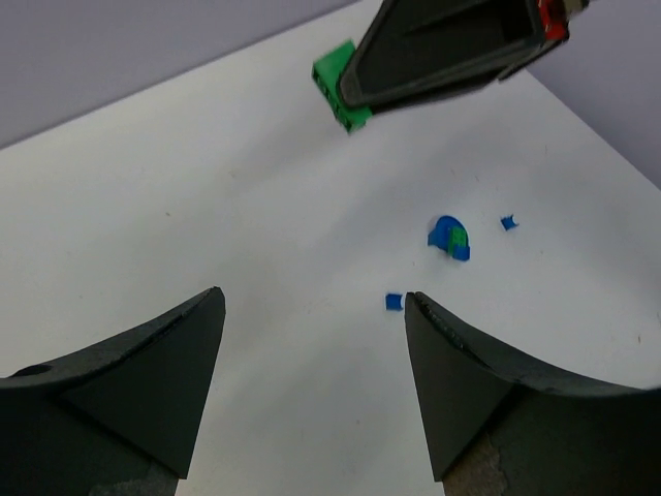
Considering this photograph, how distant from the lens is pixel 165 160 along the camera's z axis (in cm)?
42.4

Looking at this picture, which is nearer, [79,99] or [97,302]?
[97,302]

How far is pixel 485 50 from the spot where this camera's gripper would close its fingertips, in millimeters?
121

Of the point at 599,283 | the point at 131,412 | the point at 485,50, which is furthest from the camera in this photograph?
the point at 599,283

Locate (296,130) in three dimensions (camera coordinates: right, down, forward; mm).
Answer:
(-39, -144, 486)

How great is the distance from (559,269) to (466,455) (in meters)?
0.495

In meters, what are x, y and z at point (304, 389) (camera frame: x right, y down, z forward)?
(-0.023, 0.126, 0.367)

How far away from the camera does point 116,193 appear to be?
395mm

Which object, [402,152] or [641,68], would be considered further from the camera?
[641,68]

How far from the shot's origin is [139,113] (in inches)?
17.29

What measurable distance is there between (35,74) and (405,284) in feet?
1.317

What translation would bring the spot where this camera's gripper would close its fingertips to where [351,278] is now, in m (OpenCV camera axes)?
(0.030, 0.012, 0.275)

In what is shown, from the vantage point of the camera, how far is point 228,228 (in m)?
0.411

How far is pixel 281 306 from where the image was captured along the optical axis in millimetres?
393

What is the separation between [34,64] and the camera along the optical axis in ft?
1.137

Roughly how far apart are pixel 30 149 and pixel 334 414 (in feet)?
1.271

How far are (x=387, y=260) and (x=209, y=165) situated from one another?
0.720 feet

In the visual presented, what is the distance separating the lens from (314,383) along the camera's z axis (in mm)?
371

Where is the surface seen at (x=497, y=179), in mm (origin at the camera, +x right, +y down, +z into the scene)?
(226, -96, 541)

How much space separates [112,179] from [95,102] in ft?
0.300

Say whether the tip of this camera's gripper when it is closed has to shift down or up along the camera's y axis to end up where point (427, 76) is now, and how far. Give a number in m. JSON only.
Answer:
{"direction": "up", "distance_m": 0.088}

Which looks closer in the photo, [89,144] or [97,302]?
[97,302]

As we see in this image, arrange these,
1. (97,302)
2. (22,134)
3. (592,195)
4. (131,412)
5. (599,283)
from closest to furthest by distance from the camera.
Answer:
(131,412), (97,302), (22,134), (599,283), (592,195)

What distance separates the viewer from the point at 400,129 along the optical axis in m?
0.531

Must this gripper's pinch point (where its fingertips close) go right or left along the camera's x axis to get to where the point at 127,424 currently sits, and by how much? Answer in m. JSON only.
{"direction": "left", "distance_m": 0.035}

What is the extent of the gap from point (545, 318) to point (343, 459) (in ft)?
0.942

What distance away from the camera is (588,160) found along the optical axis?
0.609 meters
